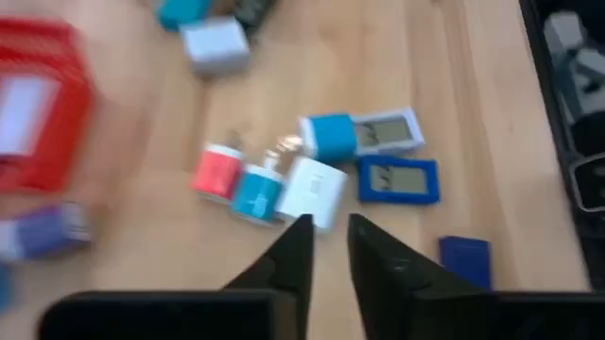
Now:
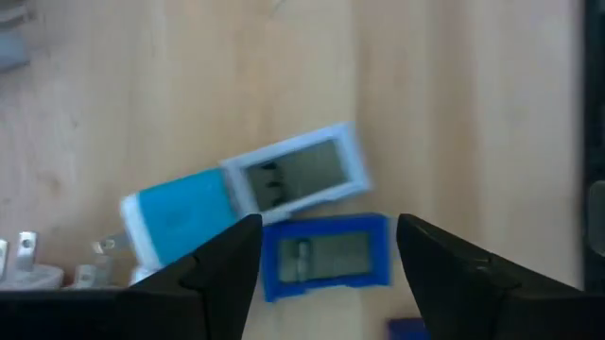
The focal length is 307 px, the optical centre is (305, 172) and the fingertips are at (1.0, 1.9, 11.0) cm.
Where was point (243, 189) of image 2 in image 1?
[356, 133]
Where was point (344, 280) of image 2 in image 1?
[411, 194]
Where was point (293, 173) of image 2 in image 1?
[382, 131]
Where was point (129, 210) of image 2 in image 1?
[304, 124]
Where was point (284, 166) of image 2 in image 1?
[376, 128]
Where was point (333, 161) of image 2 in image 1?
[403, 127]
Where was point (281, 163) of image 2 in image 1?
[374, 126]
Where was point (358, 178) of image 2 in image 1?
[418, 137]
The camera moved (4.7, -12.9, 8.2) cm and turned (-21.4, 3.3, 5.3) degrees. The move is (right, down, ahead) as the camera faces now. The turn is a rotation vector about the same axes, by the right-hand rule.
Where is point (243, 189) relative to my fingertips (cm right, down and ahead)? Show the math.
Match in image 1: (356, 133)
Lens distortion: small
Without the rotation = (356, 133) rotated by (21.4, -3.3, -5.3) degrees = (333, 1)
Parallax in y = 1 − 189 = -188 px
Pixels from centre = 1 − 172 = -171 px
Depth = (focal length × move down − pixels from centre × move ahead) ÷ parallax = (307 × (-12.9) − (-171) × 8.2) ÷ (-188) = (-3960.3 − (-1402.2)) ÷ (-188) = -2558.1 ÷ (-188) = 13.6 cm
Right of the camera = (x − centre x) × depth ÷ focal length = (243 − 305) × 13.6 ÷ 307 = -2.7 cm
Down from the camera = (y − centre y) × depth ÷ focal length = (189 − 172) × 13.6 ÷ 307 = 0.8 cm
From the fingertips = (right, down, depth) − fingertips = (-2.7, 0.8, 13.6) − (1.0, 1.9, 11.0) = (-3.7, -1.1, 2.6) cm
Between the fingers? no
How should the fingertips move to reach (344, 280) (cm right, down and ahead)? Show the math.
Match in image 1: (411, 194)
Lens distortion: small
Without the rotation = (411, 194) rotated by (21.4, -3.3, -5.3) degrees = (392, 68)
Parallax in y = 68 − 280 = -212 px
Pixels from centre = 68 − 172 = -104 px
Depth = (focal length × move down − pixels from centre × move ahead) ÷ parallax = (307 × (-12.9) − (-104) × 8.2) ÷ (-212) = (-3960.3 − (-852.8)) ÷ (-212) = -3107.5 ÷ (-212) = 14.7 cm
Right of the camera = (x − centre x) × depth ÷ focal length = (344 − 305) × 14.7 ÷ 307 = 1.9 cm
Down from the camera = (y − centre y) × depth ÷ focal length = (280 − 172) × 14.7 ÷ 307 = 5.2 cm
From the fingertips = (right, down, depth) − fingertips = (1.9, 5.2, 14.7) − (1.0, 1.9, 11.0) = (0.9, 3.3, 3.7) cm
Between the fingers? no
